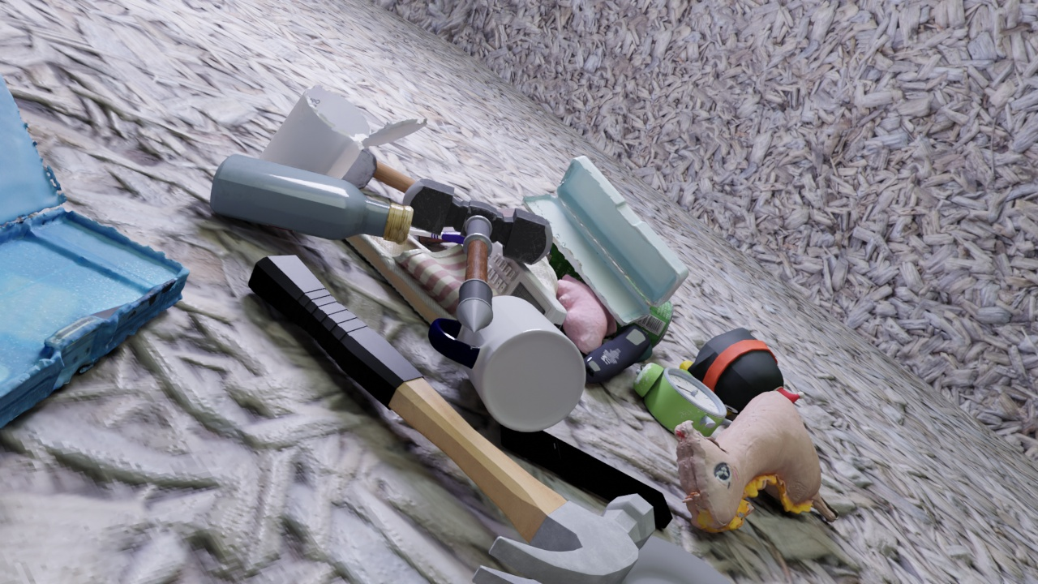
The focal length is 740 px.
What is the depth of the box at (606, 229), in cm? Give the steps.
Edge pixels: (564, 174), (669, 300)
Real size ≈ 19.0 cm
Size in pixels = sqrt((669 - 564)^2 + (300 - 174)^2) = 164 px
Distance = focal length * real size / size in pixels = 740 * 19.0 / 164 = 85.7 cm
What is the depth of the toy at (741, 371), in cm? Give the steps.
Edge pixels: (732, 329), (793, 402)
Real size ≈ 11.5 cm
Size in pixels = sqrt((793 - 732)^2 + (402 - 329)^2) = 95 px
Distance = focal length * real size / size in pixels = 740 * 11.5 / 95 = 89.6 cm
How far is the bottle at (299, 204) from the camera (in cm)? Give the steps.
Edge pixels: (212, 181), (409, 230)
Real size ≈ 17.5 cm
Size in pixels = sqrt((409 - 212)^2 + (230 - 181)^2) = 203 px
Distance = focal length * real size / size in pixels = 740 * 17.5 / 203 = 63.8 cm
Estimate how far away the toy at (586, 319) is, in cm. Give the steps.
Edge pixels: (558, 282), (603, 340)
Real size ≈ 8.4 cm
Size in pixels = sqrt((603 - 558)^2 + (340 - 282)^2) = 73 px
Distance = focal length * real size / size in pixels = 740 * 8.4 / 73 = 85.2 cm
